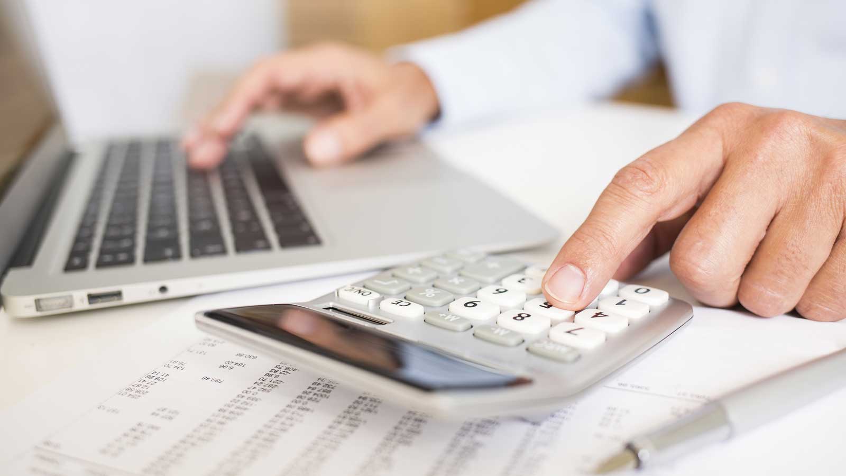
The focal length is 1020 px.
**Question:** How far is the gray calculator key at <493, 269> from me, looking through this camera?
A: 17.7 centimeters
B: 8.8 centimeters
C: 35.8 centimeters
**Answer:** C

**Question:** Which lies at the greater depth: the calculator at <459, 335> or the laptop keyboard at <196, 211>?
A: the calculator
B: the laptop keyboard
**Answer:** B

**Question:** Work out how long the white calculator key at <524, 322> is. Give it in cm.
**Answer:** 1.6 centimeters.

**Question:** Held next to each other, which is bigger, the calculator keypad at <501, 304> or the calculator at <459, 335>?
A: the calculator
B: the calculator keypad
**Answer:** A

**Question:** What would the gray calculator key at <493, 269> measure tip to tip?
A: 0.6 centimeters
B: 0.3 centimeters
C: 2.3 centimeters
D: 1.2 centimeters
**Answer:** C

